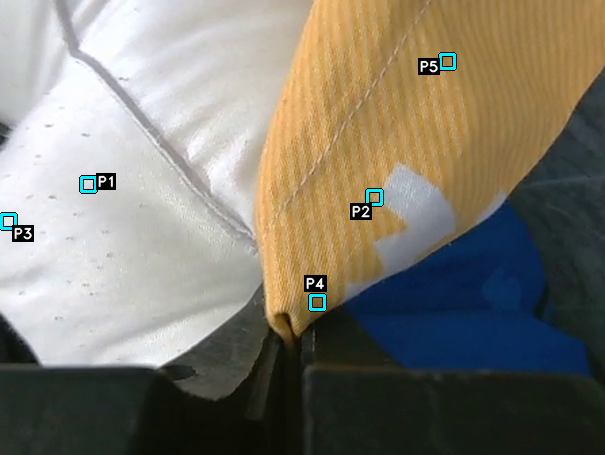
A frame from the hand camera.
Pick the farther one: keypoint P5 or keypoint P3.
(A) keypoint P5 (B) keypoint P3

(B)

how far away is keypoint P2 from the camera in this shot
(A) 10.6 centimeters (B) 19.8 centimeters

(A)

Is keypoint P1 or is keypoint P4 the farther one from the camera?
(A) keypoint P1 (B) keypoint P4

(A)

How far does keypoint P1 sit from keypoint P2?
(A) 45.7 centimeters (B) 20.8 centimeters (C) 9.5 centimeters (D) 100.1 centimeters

(C)

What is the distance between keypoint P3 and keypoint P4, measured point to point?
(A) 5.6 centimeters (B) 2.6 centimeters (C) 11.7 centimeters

(C)

